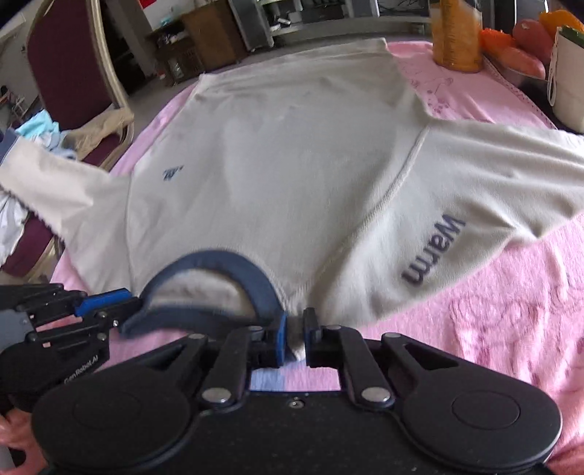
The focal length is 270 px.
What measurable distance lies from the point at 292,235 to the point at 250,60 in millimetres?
2247

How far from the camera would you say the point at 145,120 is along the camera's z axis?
1.699 m

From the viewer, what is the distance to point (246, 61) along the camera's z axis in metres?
1.790

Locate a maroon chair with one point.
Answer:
[65,65]

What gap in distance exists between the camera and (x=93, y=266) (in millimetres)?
257

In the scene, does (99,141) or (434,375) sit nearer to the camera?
(434,375)

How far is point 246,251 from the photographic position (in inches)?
8.32

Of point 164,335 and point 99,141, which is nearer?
point 164,335

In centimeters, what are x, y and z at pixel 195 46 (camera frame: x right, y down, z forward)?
(-87.9, -175.3, 170.2)

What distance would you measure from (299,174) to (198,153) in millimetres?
162

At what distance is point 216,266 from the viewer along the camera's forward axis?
0.655ft

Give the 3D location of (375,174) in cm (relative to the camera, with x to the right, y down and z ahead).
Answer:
(6.6, -6.7, 21.9)

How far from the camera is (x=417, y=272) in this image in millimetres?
171

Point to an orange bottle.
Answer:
[456,37]

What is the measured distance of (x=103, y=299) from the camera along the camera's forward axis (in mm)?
177

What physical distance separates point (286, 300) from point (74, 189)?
0.404 m

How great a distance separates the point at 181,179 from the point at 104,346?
0.224 meters

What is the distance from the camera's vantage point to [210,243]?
22.6 centimetres

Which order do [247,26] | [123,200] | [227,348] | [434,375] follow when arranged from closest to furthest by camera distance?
[434,375]
[227,348]
[123,200]
[247,26]
